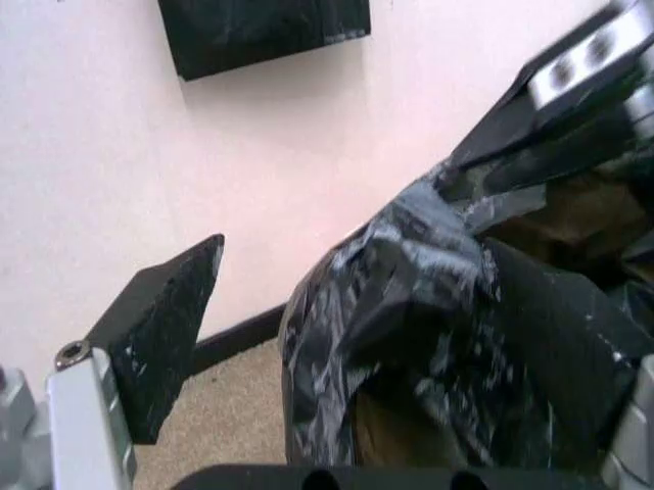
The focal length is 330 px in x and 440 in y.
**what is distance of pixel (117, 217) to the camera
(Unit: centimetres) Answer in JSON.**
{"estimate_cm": 50.4}

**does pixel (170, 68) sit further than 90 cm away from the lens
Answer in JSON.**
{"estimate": false}

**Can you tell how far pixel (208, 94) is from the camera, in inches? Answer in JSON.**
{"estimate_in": 19.8}

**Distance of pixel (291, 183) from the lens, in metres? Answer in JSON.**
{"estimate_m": 0.606}

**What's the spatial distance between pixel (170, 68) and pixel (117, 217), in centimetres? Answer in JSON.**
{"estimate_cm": 18.9}

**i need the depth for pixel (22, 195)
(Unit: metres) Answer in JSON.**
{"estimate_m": 0.446}

